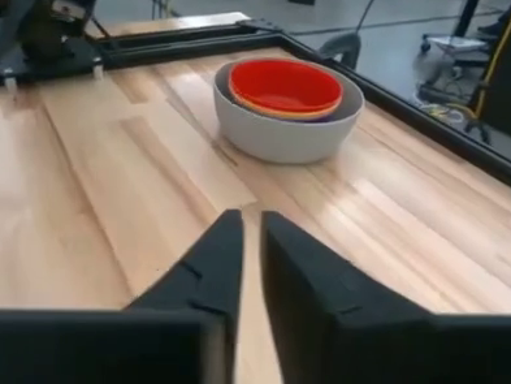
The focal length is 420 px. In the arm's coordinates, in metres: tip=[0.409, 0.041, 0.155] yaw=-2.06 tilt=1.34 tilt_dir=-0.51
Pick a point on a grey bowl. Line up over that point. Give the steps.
Grey bowl: pixel (263, 130)
Where the gripper would land: below the picture
Offset right in the picture ≈ 0.041 m
Offset up in the picture ≈ 0.266 m
Picture right, in the arm's axes = (cos(yaw), sin(yaw)) = (cos(-2.06), sin(-2.06)) = (-0.470, -0.883)
Picture up, in the arm's axes = (-sin(yaw), cos(yaw)) = (0.883, -0.470)
Move = offset right × picture right + offset up × picture up = 0.041 × (-0.470, -0.883) + 0.266 × (0.883, -0.470) = (0.216, -0.161) m
Target = tip + move = (0.409, 0.041) + (0.216, -0.161) = (0.625, -0.120) m
Distance to move = √(0.216² + (-0.161)²) = 0.269 m
Already lined up (within 0.02 m)? 0.269 ≥ 0.02, so no
